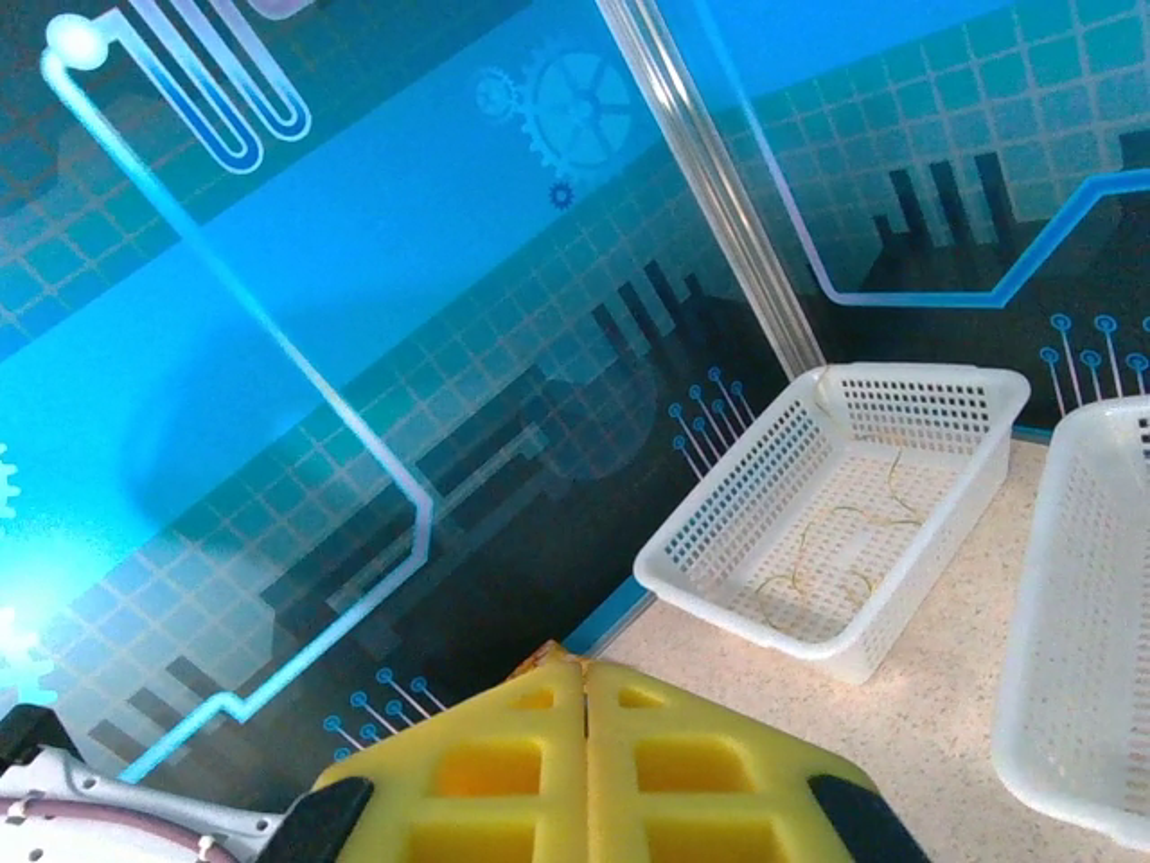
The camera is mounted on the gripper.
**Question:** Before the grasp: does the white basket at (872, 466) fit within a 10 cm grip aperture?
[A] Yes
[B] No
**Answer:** [B] No

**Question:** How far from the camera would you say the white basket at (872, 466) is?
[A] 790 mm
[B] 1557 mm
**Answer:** [A] 790 mm

